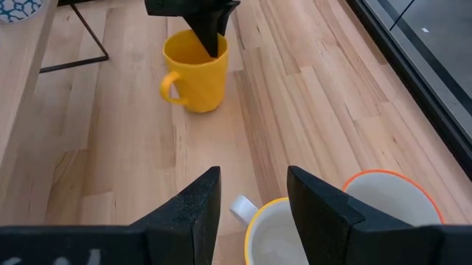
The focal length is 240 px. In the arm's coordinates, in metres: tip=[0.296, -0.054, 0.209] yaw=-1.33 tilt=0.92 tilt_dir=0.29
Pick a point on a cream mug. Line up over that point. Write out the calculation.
Cream mug: pixel (276, 235)
Spot straight below the gripper: (255, 225)
Error right in the image ~ 0.028 m
Error up in the image ~ 0.008 m, ignoring height (the point only appears below the landing spot because of the viewpoint)
Image right, in the arm's axes = (cos(yaw), sin(yaw)) = (cos(-1.33), sin(-1.33)) = (0.238, -0.971)
Image up, in the arm's axes = (-sin(yaw), cos(yaw)) = (0.971, 0.238)
Move = error right * image right + error up * image up = 0.028 * (0.238, -0.971) + 0.008 * (0.971, 0.238) = (0.014, -0.025) m
Target = tip + move = (0.296, -0.054) + (0.014, -0.025) = (0.310, -0.079) m
Length of the move = sqrt(0.014**2 + (-0.025)**2) = 0.029 m
Lined up to begin with (within 0.02 m)? 0.029 >= 0.02, so no
